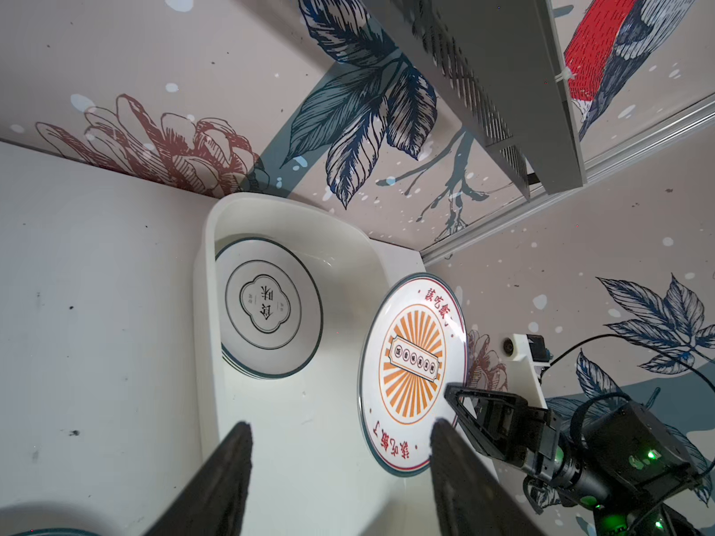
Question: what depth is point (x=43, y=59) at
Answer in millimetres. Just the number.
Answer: 238

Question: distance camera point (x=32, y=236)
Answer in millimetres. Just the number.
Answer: 259

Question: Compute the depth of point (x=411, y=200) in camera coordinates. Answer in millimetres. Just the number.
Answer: 668

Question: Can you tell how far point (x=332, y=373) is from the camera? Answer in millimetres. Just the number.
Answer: 470

